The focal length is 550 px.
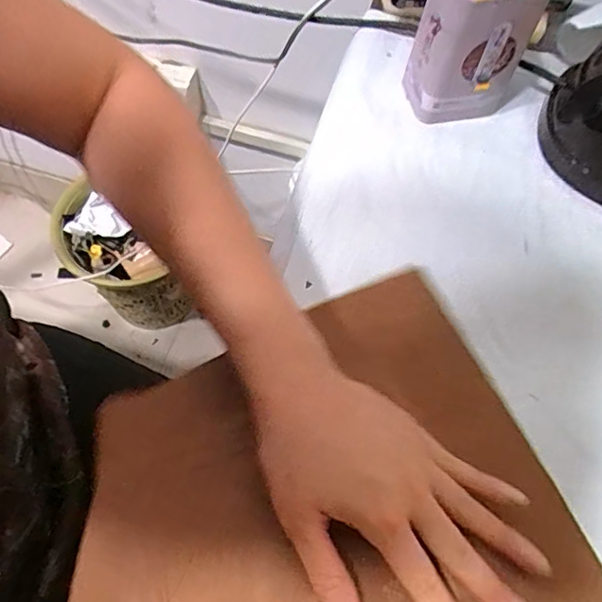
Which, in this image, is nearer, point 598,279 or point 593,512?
point 593,512

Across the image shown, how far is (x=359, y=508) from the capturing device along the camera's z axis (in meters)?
0.284

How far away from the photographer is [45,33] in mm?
301

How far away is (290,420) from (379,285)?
0.138 meters

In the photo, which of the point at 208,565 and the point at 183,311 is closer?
the point at 208,565

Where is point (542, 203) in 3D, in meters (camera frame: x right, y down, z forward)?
(0.183, -0.075, 0.427)

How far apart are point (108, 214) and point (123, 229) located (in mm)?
37

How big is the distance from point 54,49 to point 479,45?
285mm

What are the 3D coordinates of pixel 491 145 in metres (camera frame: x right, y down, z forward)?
(0.156, -0.128, 0.458)

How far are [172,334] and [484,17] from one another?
92.8cm

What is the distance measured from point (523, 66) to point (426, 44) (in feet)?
0.326

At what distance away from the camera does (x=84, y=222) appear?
0.915 metres

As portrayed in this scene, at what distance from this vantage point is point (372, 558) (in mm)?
307

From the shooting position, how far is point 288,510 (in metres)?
0.295

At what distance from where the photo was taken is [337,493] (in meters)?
0.287

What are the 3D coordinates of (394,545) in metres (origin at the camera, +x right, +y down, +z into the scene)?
(0.047, 0.125, 0.286)

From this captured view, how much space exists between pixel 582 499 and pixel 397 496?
13.3 cm

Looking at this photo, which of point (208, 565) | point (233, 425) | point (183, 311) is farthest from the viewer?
point (183, 311)

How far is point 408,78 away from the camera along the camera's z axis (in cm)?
46.1

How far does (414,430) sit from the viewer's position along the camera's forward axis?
1.068 feet

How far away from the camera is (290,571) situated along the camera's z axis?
0.992 ft

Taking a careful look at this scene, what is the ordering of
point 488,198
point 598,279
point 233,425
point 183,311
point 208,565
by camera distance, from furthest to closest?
point 183,311 → point 488,198 → point 598,279 → point 233,425 → point 208,565

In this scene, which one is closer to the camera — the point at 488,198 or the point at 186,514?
the point at 186,514
